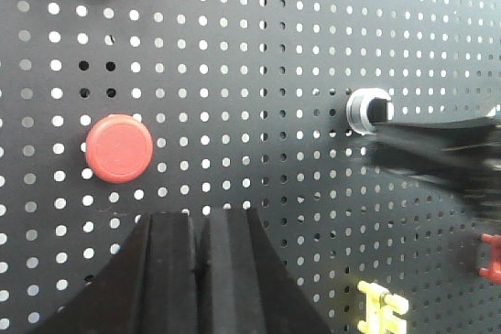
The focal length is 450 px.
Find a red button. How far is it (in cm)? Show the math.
Location: (119, 143)
Edge pixels: (119, 114), (119, 182)
Size in pixels = 182 - 114 = 68 px
True size: about 4.0 cm
Depth = focal length * true size / size in pixels = 450 * 4.0 / 68 = 26.5 cm
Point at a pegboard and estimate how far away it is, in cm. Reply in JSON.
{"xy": [239, 47], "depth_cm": 31.4}
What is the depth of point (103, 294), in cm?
7.8
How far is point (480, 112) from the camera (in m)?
0.442
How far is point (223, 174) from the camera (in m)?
0.314
